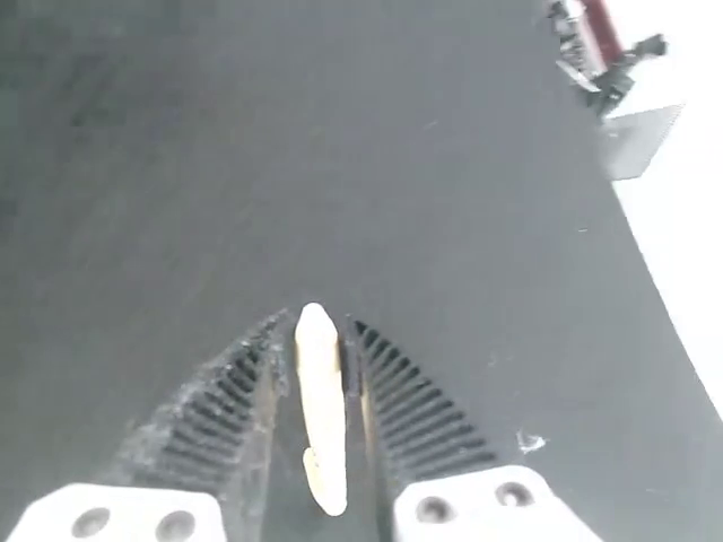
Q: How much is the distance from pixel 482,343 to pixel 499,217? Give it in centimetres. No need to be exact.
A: 7 cm
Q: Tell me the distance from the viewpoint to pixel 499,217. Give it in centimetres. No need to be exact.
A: 29 cm
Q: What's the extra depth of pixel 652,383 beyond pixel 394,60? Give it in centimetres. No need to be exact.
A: 11 cm
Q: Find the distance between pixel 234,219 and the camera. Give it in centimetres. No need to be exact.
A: 21 cm
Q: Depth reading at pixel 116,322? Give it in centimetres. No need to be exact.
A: 19 cm
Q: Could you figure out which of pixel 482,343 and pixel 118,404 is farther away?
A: pixel 482,343
